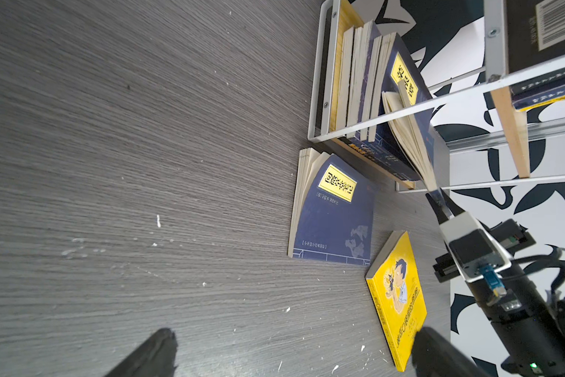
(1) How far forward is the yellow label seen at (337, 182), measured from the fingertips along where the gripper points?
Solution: About 10.0 in along the axis.
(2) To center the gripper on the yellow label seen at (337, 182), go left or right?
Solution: Looks like right.
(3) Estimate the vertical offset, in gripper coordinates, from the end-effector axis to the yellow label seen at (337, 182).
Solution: Shift 1.7 in down.
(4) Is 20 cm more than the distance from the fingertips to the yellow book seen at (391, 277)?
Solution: no
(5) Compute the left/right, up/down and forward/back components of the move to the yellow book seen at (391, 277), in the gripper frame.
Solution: You'd move 7.3 in right, 9.2 in down and 11.4 in forward.
